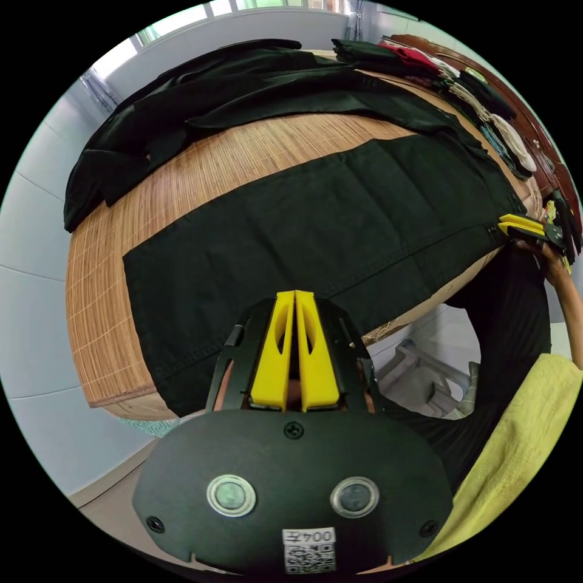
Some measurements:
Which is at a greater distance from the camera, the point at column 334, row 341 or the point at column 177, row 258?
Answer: Farther: the point at column 177, row 258
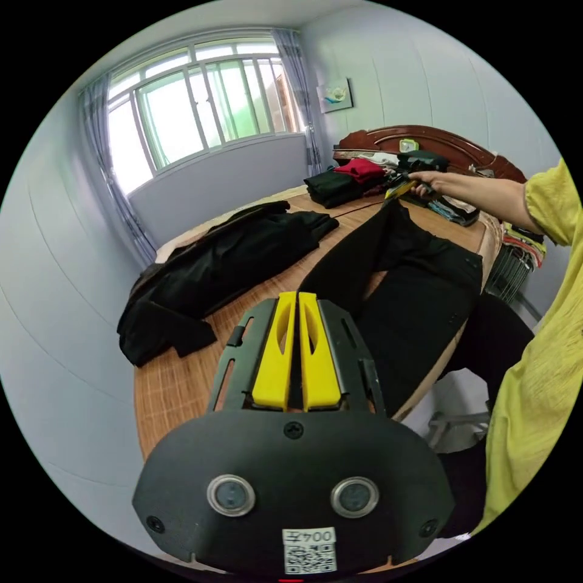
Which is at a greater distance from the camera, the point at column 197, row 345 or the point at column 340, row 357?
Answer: Farther: the point at column 197, row 345
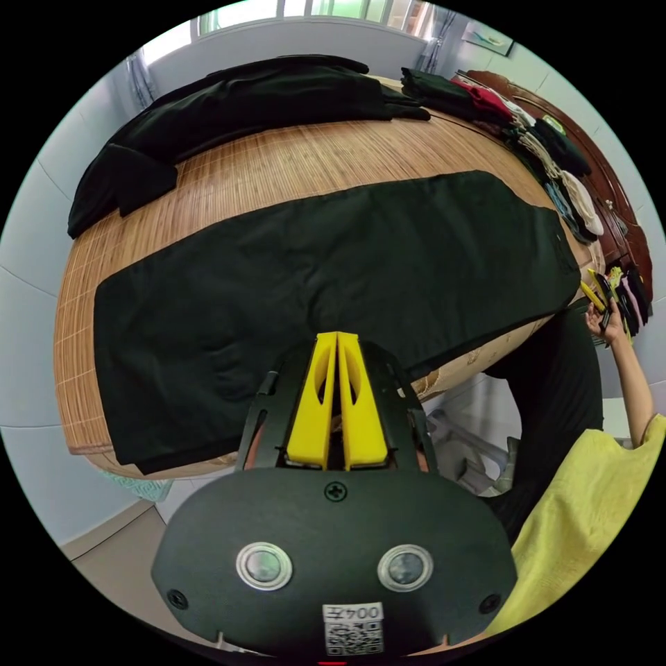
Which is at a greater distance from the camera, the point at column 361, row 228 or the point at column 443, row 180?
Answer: Farther: the point at column 443, row 180
